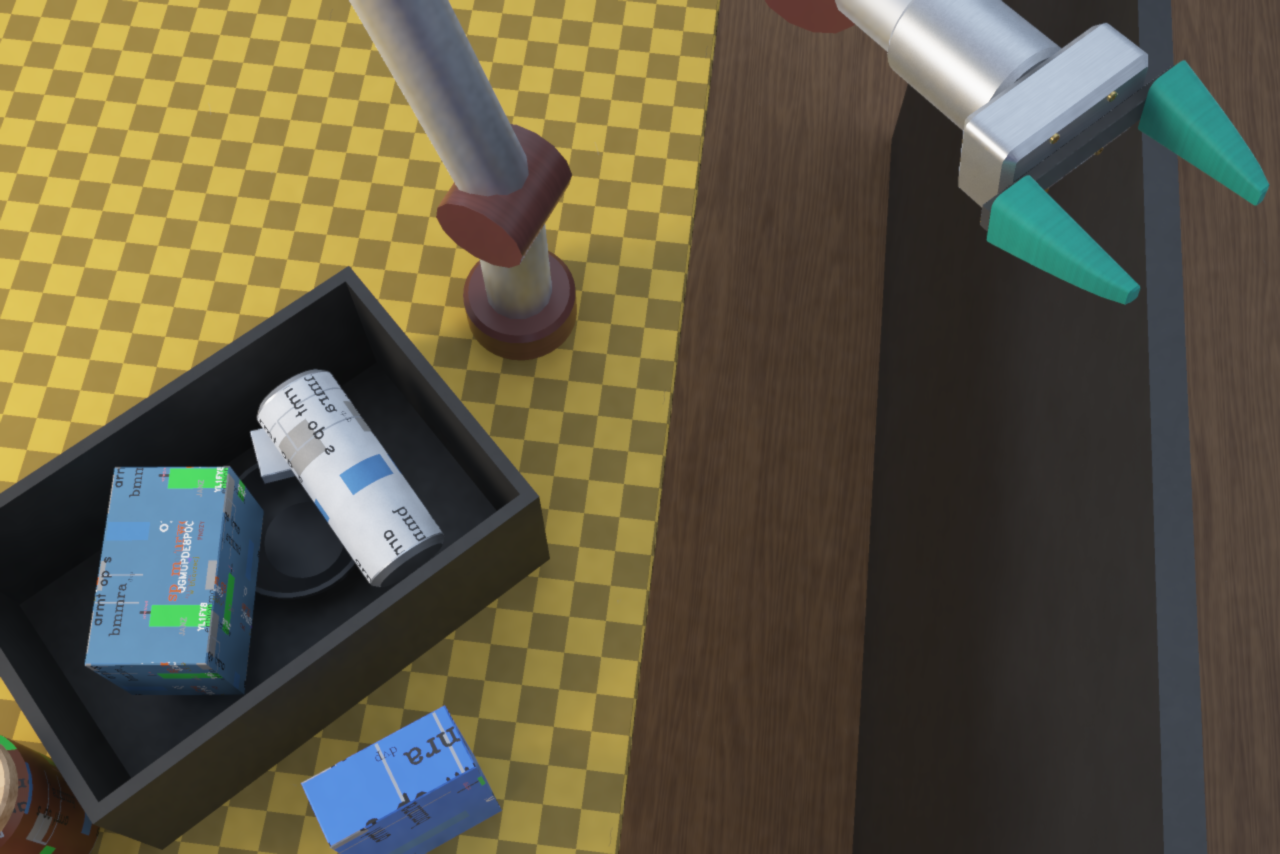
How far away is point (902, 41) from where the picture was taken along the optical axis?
652 millimetres

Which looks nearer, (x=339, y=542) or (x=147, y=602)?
(x=147, y=602)

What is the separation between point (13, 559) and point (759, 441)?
1.127m

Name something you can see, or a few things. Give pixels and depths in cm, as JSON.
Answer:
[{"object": "box", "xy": [403, 791], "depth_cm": 71.3}]

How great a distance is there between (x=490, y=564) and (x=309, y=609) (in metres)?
0.142

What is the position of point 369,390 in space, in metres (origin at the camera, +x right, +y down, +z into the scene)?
(-0.190, -0.026, 0.974)

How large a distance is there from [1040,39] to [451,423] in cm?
42.3

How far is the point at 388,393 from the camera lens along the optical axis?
97.4cm

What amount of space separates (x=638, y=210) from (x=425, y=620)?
1.183 feet

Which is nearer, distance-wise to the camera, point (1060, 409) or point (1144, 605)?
point (1144, 605)

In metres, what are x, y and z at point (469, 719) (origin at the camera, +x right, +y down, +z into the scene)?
(-0.109, 0.187, 0.887)

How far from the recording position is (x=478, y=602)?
0.897m

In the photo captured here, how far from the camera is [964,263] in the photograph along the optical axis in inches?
52.37

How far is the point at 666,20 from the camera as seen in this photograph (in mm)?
1108

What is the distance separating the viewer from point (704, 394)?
6.148 ft

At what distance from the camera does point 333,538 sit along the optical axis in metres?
0.927

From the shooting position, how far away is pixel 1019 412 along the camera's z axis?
1.034m

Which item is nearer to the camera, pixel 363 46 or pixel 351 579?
pixel 351 579
